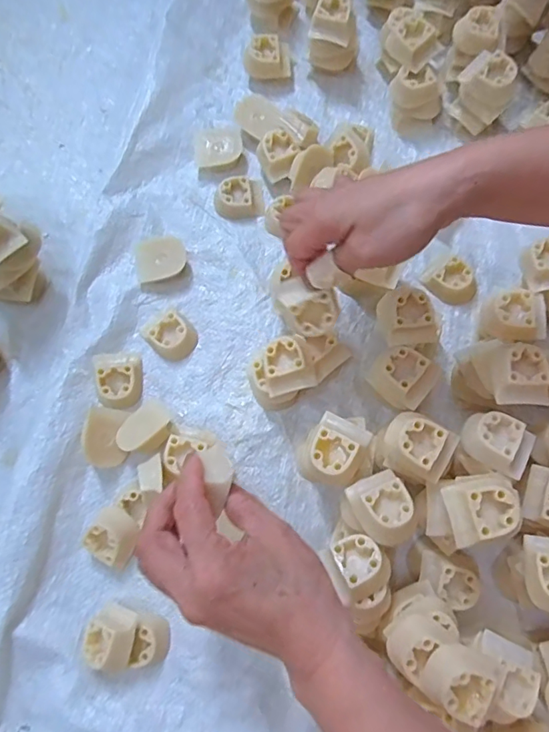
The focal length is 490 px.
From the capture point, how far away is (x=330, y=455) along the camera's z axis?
1.105 feet

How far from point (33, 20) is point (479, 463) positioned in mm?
624

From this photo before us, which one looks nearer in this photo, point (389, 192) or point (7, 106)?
point (389, 192)

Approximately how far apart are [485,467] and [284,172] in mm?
306

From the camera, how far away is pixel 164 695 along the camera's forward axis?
36.3 centimetres

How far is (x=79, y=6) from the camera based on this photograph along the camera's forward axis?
1.730ft

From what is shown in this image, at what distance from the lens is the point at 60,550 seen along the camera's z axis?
39.1 centimetres

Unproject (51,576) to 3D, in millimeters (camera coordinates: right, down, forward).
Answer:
(-173, 164, 384)

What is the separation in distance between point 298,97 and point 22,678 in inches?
21.99

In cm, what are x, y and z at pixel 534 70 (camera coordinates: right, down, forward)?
(24.3, -27.6, 44.6)

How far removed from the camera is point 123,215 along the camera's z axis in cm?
45.3

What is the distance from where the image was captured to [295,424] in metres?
0.41

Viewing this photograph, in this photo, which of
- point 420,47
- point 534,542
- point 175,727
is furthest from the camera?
point 420,47

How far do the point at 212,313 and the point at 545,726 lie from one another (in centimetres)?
39.3

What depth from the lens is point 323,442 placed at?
0.34 meters

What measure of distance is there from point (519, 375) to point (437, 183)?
5.88 inches

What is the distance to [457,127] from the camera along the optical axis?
459mm

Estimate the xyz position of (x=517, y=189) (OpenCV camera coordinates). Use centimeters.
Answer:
(13.1, -9.5, 25.6)

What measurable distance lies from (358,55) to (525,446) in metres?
0.41

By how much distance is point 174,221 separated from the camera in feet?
1.51

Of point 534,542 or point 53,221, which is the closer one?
point 534,542

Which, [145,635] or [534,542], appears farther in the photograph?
[145,635]

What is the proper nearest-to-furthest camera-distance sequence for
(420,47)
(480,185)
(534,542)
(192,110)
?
(480,185), (534,542), (420,47), (192,110)
